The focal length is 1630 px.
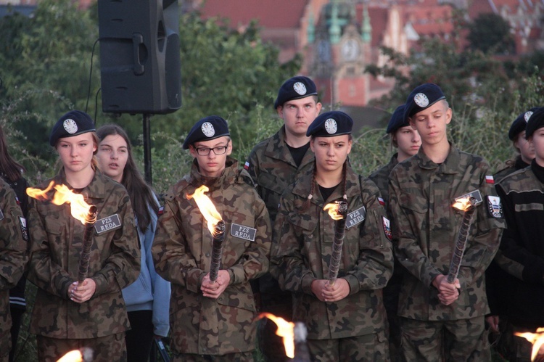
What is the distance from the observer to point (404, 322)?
9.57 metres

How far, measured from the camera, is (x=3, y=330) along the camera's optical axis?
9437 millimetres

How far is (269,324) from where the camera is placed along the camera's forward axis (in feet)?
35.4

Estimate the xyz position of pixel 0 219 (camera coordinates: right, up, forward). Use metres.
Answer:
(-1.56, -0.22, 9.33)

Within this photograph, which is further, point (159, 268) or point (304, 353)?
point (159, 268)

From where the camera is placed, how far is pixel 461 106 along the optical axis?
27422 millimetres

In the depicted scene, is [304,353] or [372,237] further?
[372,237]

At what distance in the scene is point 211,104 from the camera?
34500mm

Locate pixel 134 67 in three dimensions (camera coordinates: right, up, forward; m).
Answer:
(-1.05, 0.87, 12.49)

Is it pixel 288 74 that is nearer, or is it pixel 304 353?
pixel 304 353

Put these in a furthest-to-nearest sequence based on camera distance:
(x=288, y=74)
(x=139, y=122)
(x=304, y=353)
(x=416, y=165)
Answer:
(x=288, y=74)
(x=139, y=122)
(x=416, y=165)
(x=304, y=353)

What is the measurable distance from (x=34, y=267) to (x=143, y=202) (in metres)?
1.65

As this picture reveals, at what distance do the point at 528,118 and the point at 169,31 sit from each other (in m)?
3.81

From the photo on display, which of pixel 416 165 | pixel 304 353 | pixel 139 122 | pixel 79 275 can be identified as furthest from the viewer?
pixel 139 122

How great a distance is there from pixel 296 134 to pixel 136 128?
18.7 metres

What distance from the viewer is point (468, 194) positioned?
939 centimetres

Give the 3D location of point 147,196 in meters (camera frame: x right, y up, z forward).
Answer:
(-0.83, -0.10, 10.81)

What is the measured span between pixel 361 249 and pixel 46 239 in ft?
5.95

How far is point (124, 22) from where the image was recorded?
41.6 feet

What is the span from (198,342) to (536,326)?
2.00m

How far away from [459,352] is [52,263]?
2.38 meters

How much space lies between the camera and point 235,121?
22406 millimetres

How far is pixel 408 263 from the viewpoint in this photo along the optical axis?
368 inches
